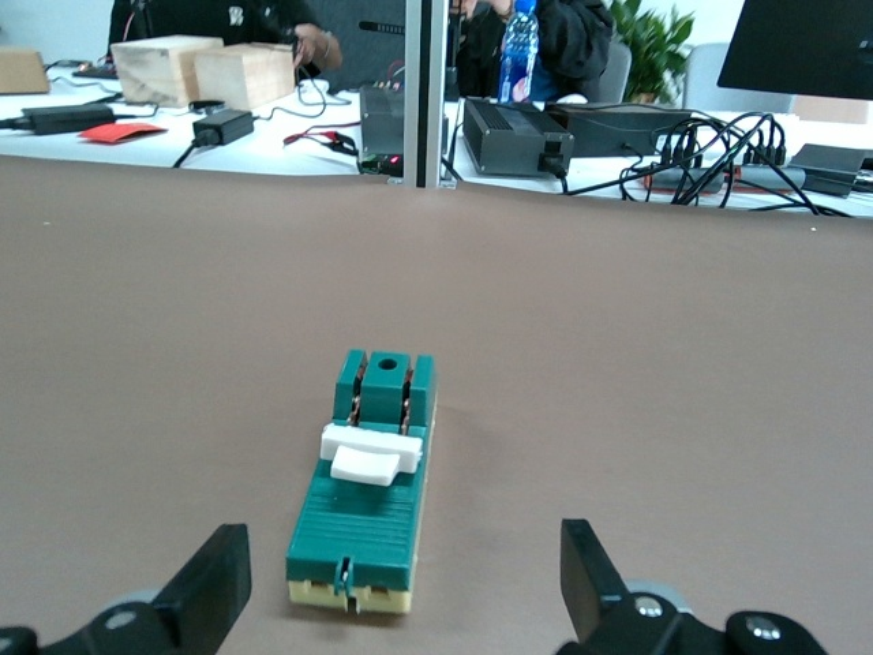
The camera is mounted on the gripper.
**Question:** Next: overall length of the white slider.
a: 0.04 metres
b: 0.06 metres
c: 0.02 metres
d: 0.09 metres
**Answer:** a

